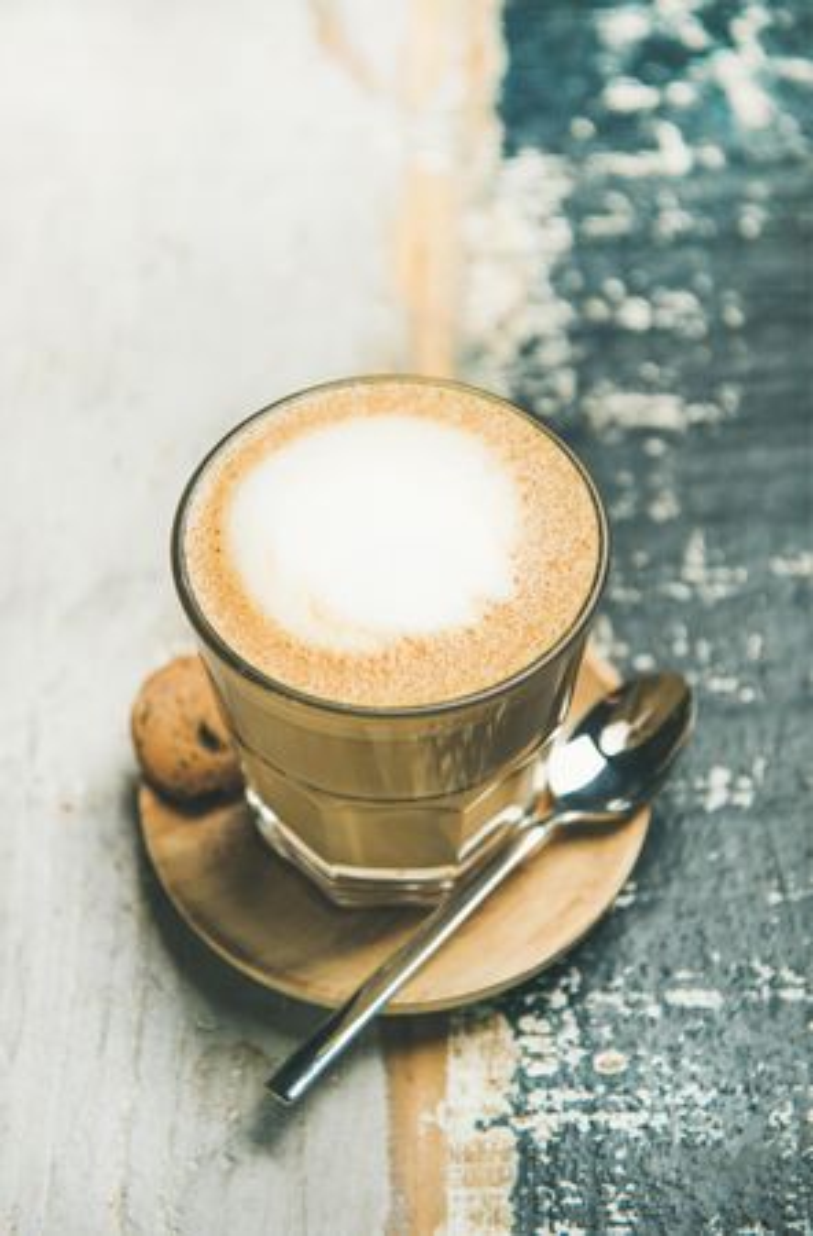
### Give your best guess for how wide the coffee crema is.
87 mm

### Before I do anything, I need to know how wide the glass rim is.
87 mm

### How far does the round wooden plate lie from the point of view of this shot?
496 mm

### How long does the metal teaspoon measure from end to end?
130 mm

